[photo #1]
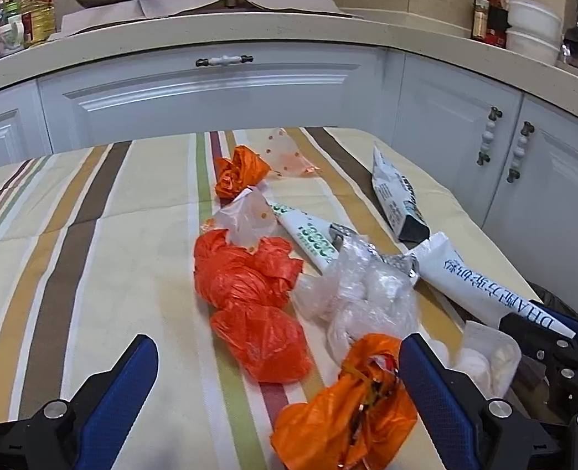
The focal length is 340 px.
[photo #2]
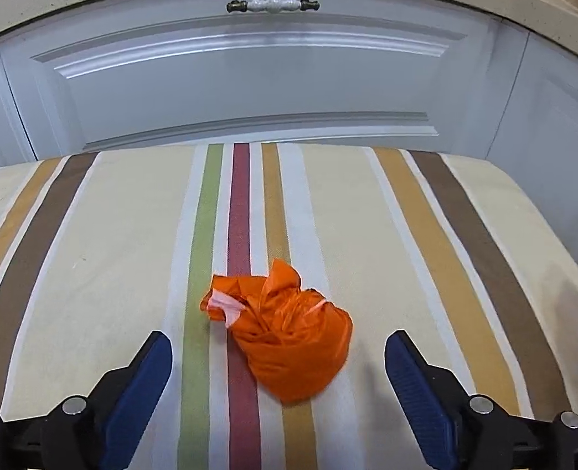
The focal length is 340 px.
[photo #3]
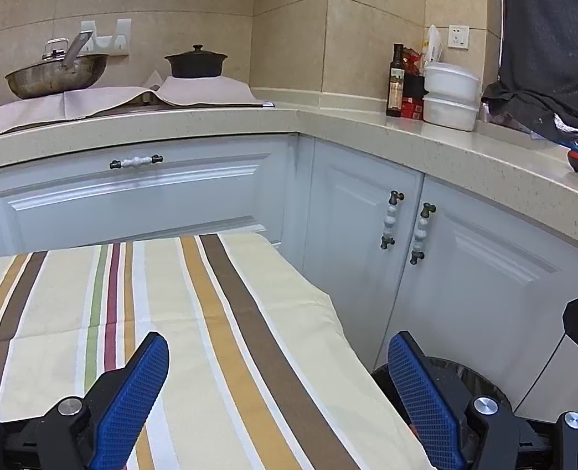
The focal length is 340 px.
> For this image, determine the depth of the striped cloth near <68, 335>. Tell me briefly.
Roughly 293 mm from the viewpoint.
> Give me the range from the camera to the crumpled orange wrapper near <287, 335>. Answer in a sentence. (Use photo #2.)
It's roughly 117 mm from the lens.
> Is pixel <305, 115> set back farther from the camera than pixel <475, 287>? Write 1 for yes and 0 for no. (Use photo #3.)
1
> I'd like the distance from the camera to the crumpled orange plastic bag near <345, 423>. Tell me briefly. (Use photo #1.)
Roughly 104 mm.
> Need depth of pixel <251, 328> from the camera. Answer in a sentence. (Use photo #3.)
It's about 340 mm away.
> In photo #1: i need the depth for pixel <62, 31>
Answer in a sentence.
It's about 544 mm away.
